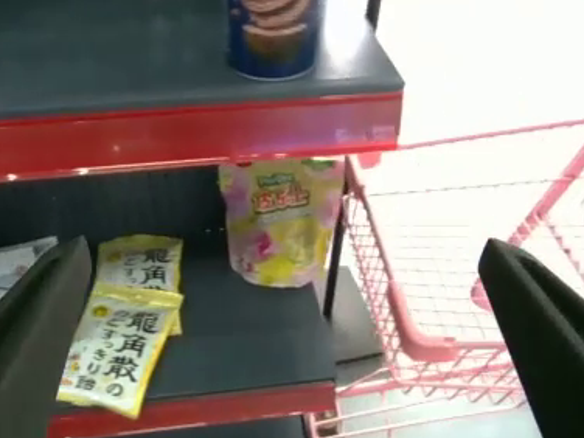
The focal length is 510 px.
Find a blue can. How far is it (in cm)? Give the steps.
Location: (274, 30)
Opposite edges: (229, 36), (317, 36)
Span in the image = 317 - 229 = 88 px
True span ≈ 6.0 cm
Depth = focal length · true span / span in the image = 510 · 6.0 / 88 = 34.8 cm
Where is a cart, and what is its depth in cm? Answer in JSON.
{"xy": [432, 347], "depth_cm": 46.5}
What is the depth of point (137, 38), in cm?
41.0
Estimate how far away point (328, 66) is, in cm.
36.8
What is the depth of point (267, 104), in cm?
34.8
